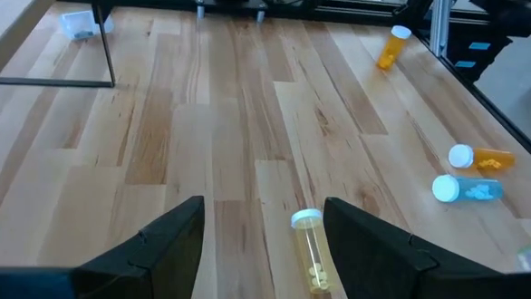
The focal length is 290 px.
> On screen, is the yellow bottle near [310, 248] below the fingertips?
yes
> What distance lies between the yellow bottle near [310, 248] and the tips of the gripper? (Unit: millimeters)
158 millimeters
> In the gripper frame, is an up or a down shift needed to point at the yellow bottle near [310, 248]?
down
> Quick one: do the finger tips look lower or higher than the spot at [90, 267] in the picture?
higher
